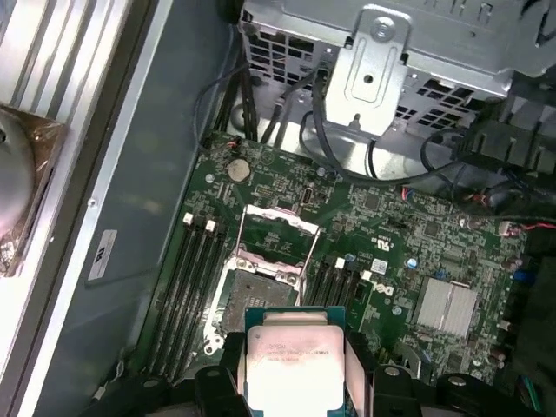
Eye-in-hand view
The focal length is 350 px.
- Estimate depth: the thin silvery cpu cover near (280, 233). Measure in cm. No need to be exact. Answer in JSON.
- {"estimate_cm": 31}
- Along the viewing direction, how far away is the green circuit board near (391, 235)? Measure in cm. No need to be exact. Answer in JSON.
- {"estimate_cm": 31}
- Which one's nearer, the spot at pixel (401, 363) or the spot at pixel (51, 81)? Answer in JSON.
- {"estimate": "spot at pixel (401, 363)"}
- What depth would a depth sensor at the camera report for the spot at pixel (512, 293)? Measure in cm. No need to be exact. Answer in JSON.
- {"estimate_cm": 30}
